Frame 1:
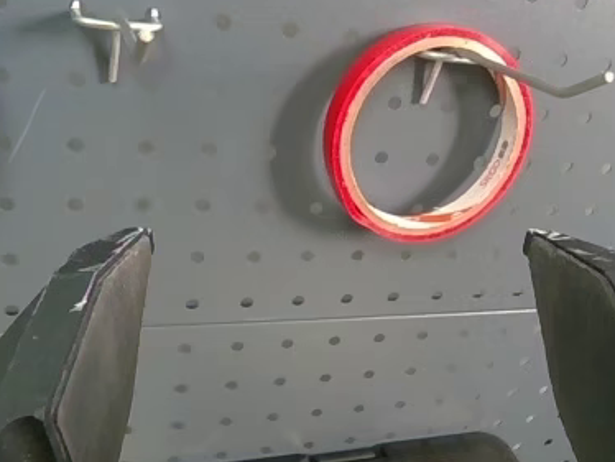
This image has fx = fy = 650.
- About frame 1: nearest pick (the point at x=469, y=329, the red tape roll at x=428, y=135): red tape roll at x=428, y=135
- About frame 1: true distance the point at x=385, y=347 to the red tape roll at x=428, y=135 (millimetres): 116
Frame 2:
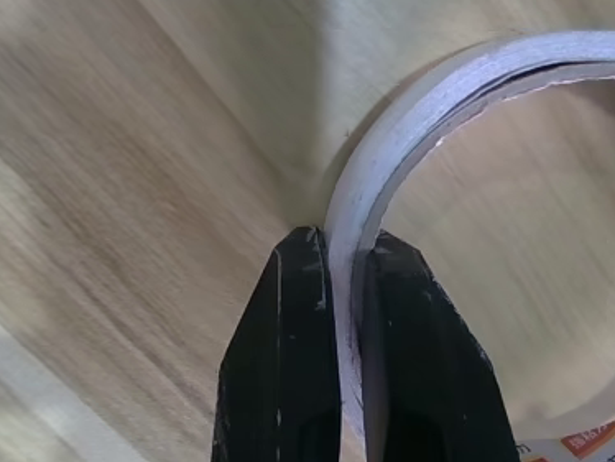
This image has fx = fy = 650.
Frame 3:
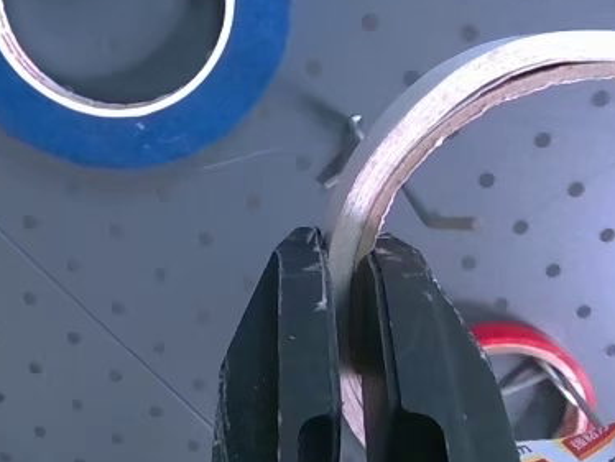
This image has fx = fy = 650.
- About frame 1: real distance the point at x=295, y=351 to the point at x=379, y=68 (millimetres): 145
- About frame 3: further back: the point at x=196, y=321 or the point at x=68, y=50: point at x=196, y=321
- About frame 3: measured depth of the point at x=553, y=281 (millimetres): 271
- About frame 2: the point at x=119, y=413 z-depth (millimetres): 122
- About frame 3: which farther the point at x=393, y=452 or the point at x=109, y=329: point at x=109, y=329
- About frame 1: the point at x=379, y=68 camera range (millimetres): 246
